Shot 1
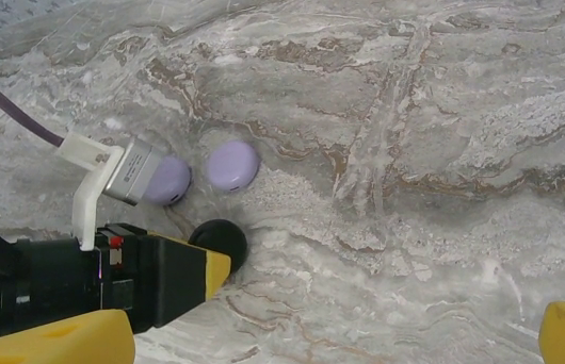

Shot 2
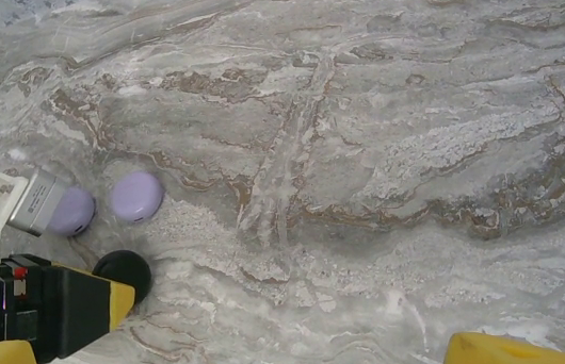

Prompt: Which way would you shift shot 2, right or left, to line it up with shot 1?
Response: Right.

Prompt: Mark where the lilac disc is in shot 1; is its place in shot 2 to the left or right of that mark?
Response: Left.

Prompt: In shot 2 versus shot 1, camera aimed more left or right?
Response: Right.

